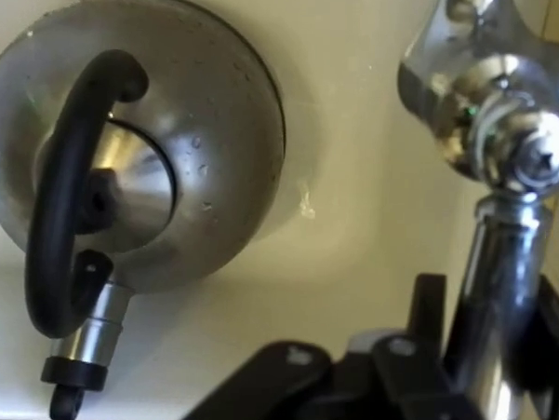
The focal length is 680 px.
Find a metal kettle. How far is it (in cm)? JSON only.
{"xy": [127, 128], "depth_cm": 35.6}
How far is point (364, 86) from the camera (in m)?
0.485
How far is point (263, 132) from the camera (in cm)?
41.8
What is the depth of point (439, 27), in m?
0.177
